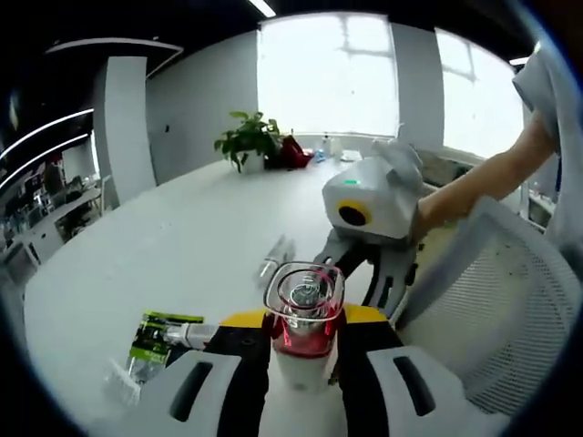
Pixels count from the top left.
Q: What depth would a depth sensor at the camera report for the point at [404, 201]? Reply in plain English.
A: About 13 cm from the camera.
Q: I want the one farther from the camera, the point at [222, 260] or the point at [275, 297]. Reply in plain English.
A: Looks like the point at [222, 260].
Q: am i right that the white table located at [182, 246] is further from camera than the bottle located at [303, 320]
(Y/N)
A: Y
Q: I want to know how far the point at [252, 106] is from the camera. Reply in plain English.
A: Depth: 222 cm.
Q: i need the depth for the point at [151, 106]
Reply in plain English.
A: The camera is 236 cm from the point at [151, 106].
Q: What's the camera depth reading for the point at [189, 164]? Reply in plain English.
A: It's roughly 274 cm from the lens.
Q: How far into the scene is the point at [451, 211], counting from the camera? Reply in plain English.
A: 18 cm from the camera.
